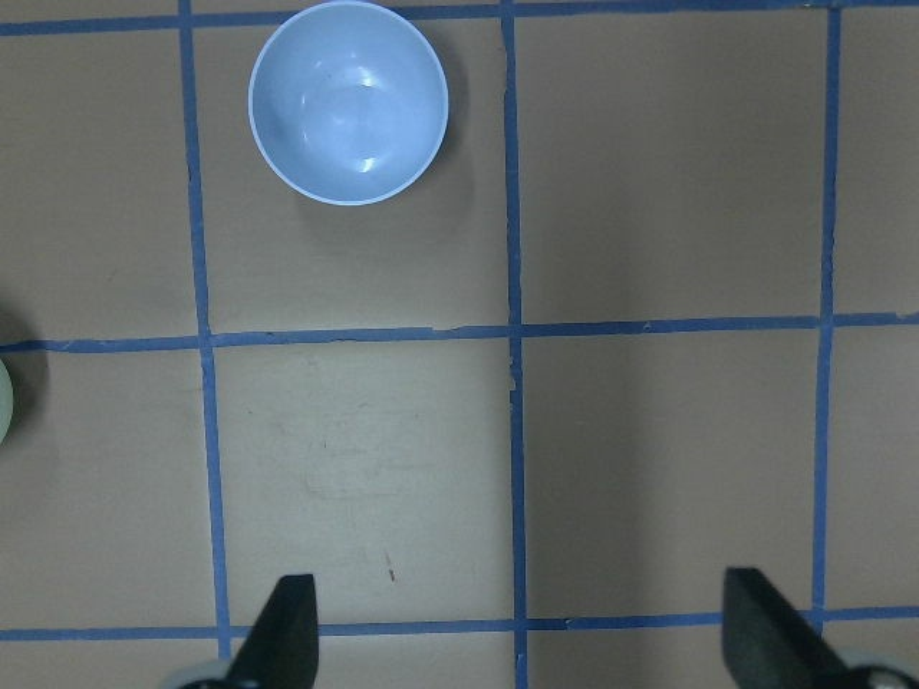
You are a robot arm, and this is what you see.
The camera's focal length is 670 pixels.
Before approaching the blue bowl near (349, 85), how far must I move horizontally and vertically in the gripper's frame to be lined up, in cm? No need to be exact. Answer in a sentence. The alignment correction needed for the blue bowl near (349, 85) in the gripper's frame is 10 centimeters to the left and 21 centimeters up.
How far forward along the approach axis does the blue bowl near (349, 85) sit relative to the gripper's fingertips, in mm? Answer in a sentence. Measured along the approach axis, the fingertips are short of the blue bowl near (349, 85) by 358 millimeters.
